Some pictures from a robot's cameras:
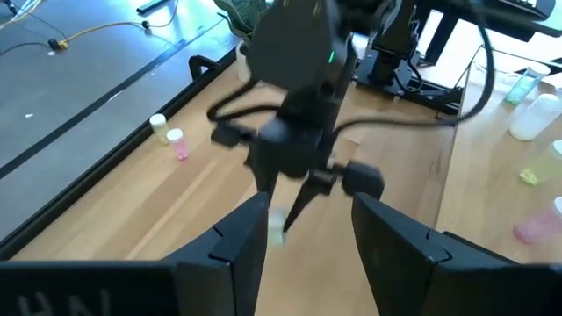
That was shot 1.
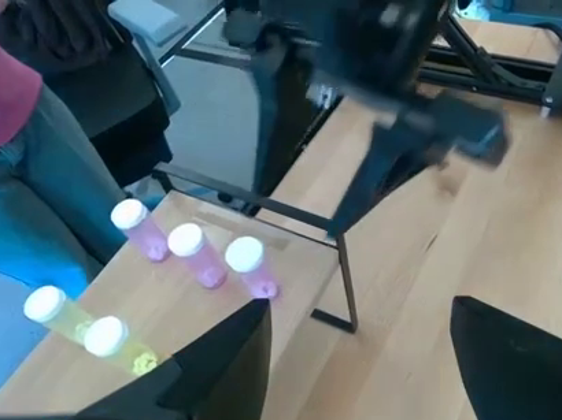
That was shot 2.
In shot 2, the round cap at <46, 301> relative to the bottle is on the left.
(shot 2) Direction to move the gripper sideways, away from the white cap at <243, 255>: right.
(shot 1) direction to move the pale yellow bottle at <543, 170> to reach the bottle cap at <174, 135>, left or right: left
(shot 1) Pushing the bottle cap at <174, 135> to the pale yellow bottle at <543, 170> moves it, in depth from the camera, closer
